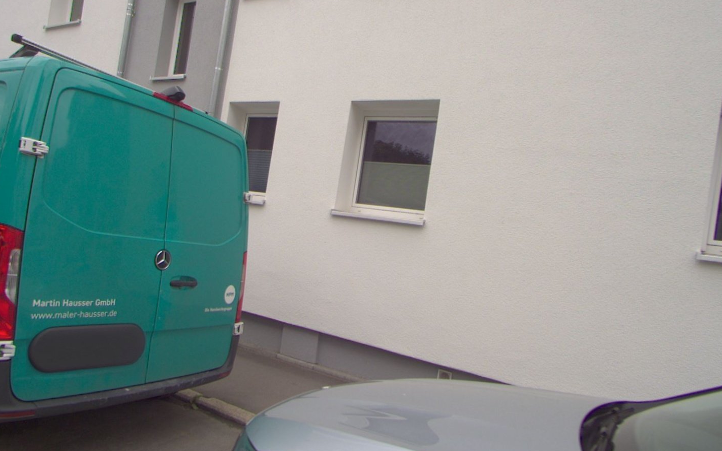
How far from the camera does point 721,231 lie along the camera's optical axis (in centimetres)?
441

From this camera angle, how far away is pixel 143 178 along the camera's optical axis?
3.03 m

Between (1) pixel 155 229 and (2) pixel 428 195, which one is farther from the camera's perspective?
(2) pixel 428 195

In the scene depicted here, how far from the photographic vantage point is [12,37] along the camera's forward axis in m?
2.77

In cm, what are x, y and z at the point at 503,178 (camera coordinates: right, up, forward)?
(139, 44, 500)

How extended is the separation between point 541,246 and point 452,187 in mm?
1025

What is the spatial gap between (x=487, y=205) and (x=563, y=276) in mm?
942

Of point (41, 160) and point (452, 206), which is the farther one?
point (452, 206)

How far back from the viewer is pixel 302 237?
5.96 metres

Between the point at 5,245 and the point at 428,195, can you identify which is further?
the point at 428,195

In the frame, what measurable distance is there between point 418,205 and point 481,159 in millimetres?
933

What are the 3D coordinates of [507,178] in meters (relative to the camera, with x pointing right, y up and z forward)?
(1.42, 0.43, 4.99)

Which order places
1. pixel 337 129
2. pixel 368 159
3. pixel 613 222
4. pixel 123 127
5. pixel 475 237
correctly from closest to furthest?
pixel 123 127 < pixel 613 222 < pixel 475 237 < pixel 337 129 < pixel 368 159

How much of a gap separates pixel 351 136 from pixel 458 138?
131 centimetres

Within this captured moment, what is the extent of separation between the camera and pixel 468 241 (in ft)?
16.6

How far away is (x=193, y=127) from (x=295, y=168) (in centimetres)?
277

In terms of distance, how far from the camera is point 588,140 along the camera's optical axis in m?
4.68

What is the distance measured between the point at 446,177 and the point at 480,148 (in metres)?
0.43

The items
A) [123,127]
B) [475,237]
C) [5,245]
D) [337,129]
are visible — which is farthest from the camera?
[337,129]

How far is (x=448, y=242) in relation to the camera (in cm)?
516

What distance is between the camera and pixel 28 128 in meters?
2.52

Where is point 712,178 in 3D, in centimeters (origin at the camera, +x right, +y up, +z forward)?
(282, 36, 423)

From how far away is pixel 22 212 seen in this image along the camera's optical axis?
97.2 inches
